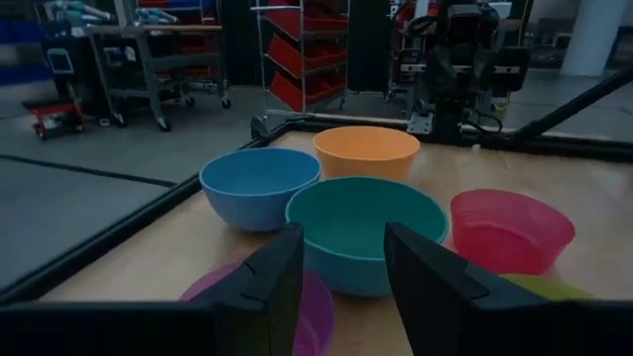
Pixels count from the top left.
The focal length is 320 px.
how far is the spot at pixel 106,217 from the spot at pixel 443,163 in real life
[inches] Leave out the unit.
72.1
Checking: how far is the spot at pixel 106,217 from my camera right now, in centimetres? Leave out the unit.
174.9
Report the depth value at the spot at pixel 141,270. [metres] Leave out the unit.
0.337
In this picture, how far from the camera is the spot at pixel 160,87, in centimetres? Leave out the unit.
348.1
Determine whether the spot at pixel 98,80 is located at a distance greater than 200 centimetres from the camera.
yes
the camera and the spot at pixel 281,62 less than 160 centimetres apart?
no
